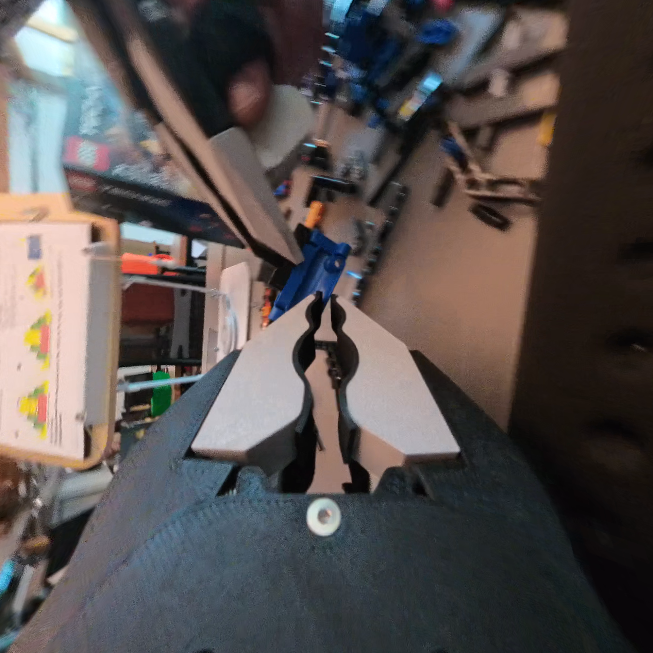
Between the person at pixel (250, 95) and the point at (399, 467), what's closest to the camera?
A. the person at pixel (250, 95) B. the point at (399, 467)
B.
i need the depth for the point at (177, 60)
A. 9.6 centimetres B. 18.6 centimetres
A.
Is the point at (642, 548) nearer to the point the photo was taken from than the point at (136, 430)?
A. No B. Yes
B.
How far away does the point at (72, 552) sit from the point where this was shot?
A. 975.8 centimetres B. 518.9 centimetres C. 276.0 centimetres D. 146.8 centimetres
D.
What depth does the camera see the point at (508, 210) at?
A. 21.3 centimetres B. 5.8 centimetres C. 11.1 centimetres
C.
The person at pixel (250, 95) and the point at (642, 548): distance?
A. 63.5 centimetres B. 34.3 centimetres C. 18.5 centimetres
C.
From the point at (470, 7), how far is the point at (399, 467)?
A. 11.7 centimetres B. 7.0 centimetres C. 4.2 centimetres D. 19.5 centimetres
D.
